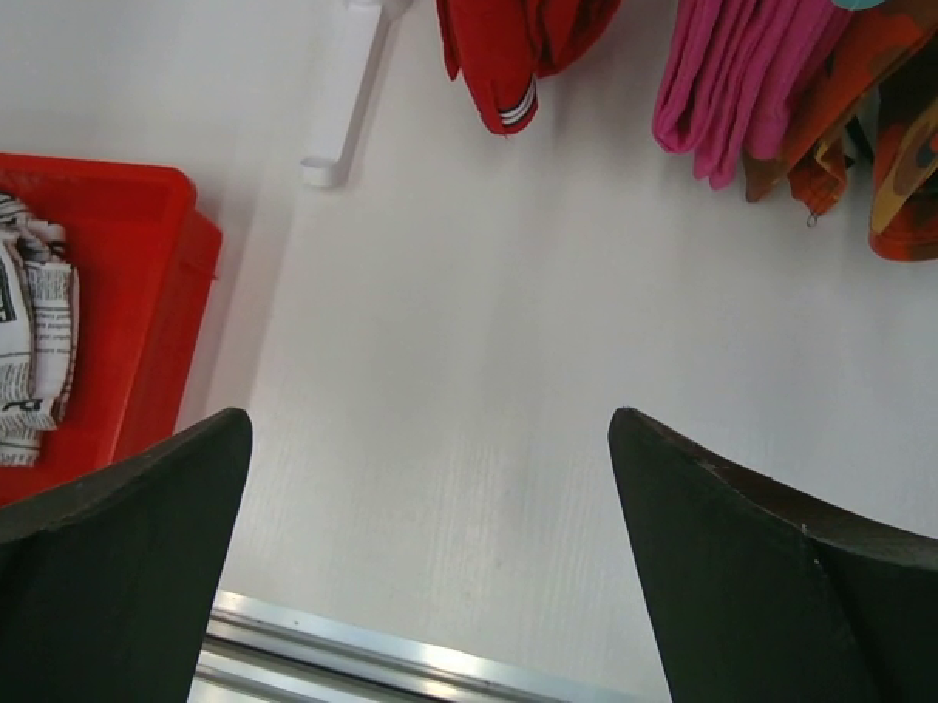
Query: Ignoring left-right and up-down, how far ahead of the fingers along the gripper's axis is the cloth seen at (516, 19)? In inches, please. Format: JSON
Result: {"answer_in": 9.3}
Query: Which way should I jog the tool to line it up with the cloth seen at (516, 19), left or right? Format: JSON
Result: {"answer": "right"}
